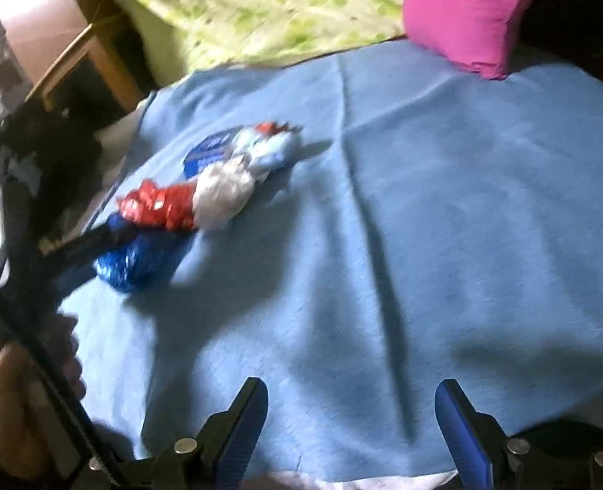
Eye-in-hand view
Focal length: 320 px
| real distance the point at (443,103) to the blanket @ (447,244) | 0.226 m. |
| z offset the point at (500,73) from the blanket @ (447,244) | 0.151 m. |
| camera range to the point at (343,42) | 0.728 m. |
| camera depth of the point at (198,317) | 0.252 m. |
